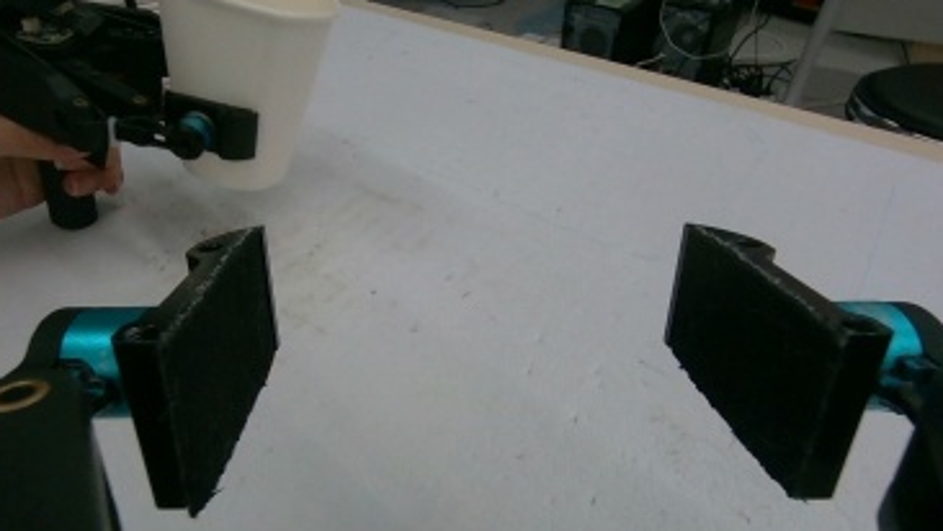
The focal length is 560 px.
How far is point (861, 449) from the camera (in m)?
0.205
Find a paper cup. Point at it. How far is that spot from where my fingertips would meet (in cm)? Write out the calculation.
Where the fingertips would meet: at (471, 323), depth: about 11.2 cm
Paper cup: at (243, 27), depth: about 22.3 cm
Forward = object depth - fingertip depth = 22.3 - 11.2 = 11.1 cm
Right of the fingertips: about -8.2 cm
Down from the fingertips: about -11.2 cm
Straight-line distance = sqrt(forward^2 + right^2 + down^2) = sqrt(11.1^2 + (-8.2)^2 + (-11.2)^2) = 17.8 cm
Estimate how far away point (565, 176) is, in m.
0.342
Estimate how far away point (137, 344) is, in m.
0.070
